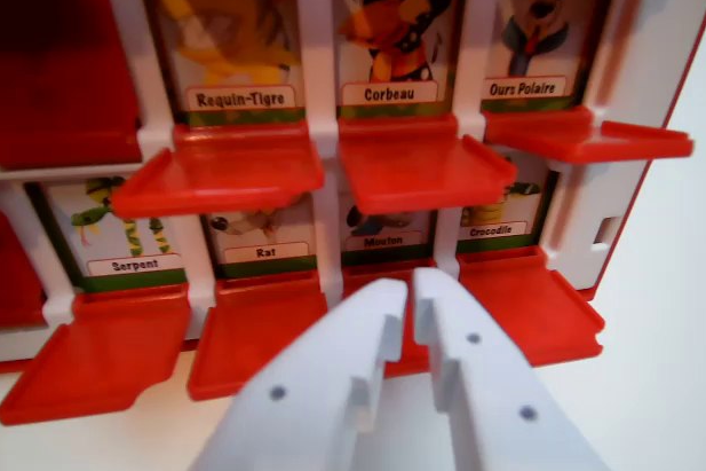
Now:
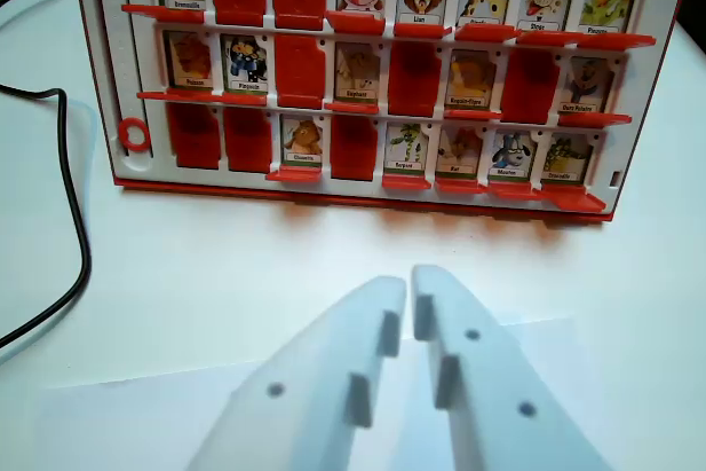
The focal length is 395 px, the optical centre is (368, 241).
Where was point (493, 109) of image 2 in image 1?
[319, 115]
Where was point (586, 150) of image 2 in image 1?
[543, 178]
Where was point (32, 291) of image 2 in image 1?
out of view
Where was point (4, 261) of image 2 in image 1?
out of view
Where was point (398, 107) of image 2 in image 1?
[30, 142]
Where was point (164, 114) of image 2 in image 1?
out of view
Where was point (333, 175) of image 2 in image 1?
out of view
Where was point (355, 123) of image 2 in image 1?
out of view
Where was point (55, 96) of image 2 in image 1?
out of view
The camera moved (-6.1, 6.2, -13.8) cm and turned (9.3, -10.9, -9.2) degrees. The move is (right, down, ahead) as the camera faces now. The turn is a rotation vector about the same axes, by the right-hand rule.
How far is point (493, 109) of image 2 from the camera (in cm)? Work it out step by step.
Match in image 1: (319, 115)
Lens distortion: small
With the camera's turn undone = (319, 115) rotated by (-9.3, 10.9, 9.2) degrees = (410, 183)
Disparity in x = 410 - 493 = -83 px
Pixels from centre = 410 - 368 = 42 px
Depth = (focal length * move right - pixels from centre * move ahead) / disparity = (395 * (-6.1) - 42 * (-13.8)) / (-83) = (-2409.5 - (-579.6)) / (-83) = -1829.9 / (-83) = 22.0 cm
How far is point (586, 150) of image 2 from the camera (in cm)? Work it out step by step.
Match in image 1: (543, 178)
Lens distortion: small
With the camera's turn undone = (543, 178) rotated by (-9.3, 10.9, 9.2) degrees = (644, 277)
Disparity in y = 277 - 150 = 127 px
Pixels from centre = 277 - 241 = 36 px
Depth = (focal length * move down - pixels from centre * move ahead) / disparity = (395 * 6.2 - 36 * (-13.8)) / 127 = (2449 - (-496.8)) / 127 = 2945.8 / 127 = 23.2 cm
